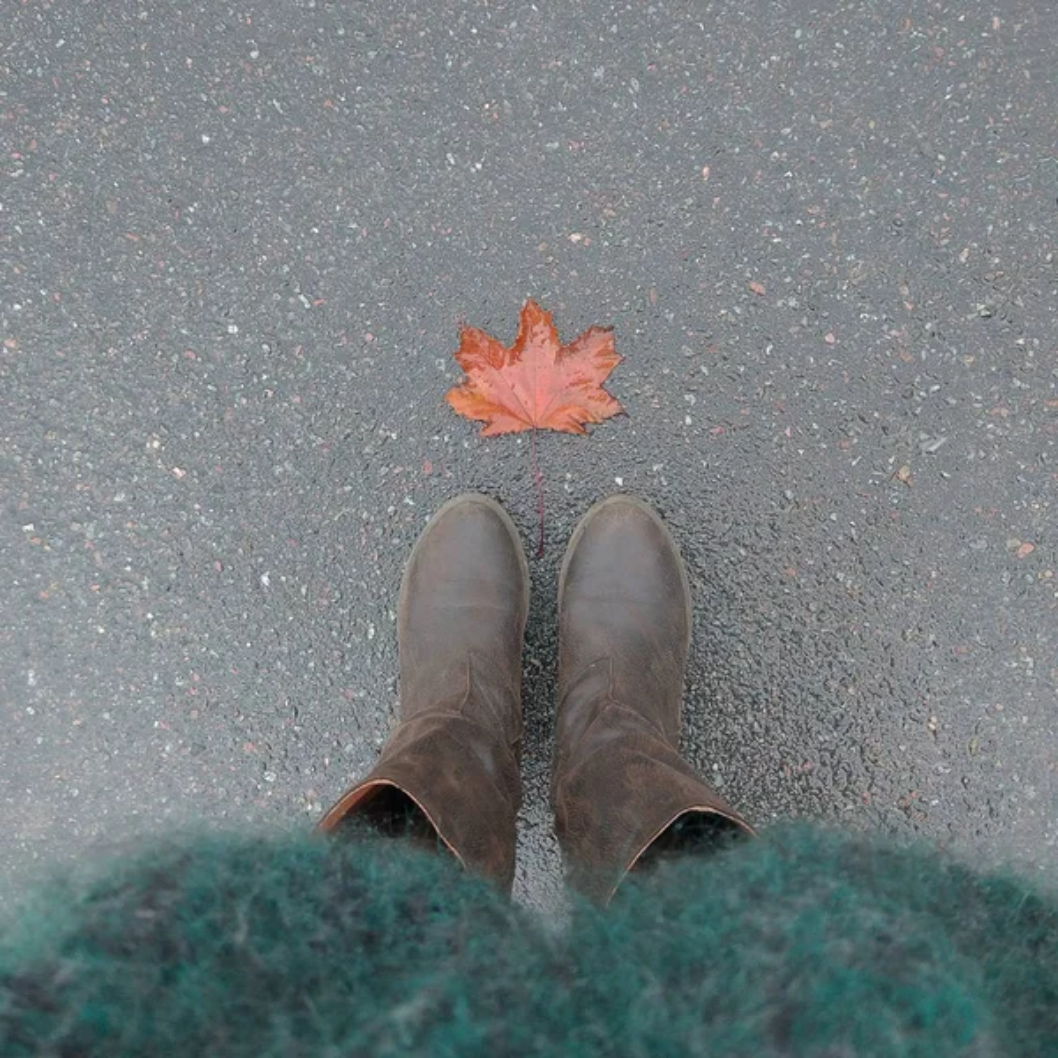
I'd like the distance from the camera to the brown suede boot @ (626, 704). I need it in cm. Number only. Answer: 90.1
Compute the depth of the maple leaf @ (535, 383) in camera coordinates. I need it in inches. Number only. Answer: 36.5
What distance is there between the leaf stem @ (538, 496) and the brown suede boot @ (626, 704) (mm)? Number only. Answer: 167
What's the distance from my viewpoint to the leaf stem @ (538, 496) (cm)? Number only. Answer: 94.5
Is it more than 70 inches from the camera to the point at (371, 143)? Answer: No
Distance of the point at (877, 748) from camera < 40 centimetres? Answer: No
